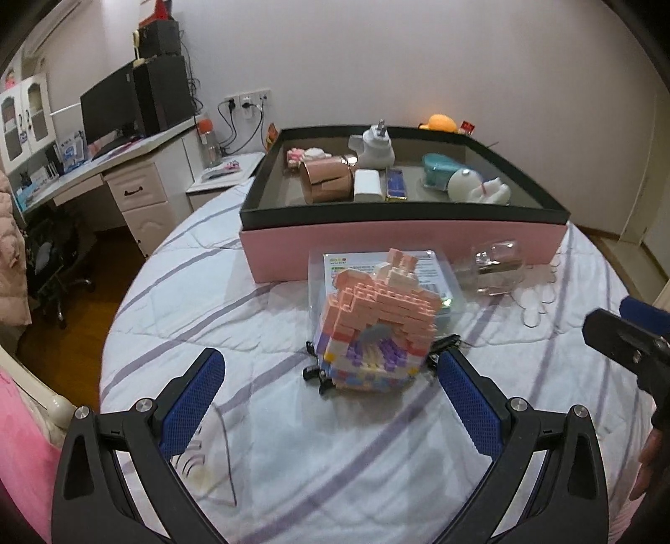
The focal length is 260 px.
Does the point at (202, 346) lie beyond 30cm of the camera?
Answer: No
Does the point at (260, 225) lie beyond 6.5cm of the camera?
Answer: Yes
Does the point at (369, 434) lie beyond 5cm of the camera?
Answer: Yes
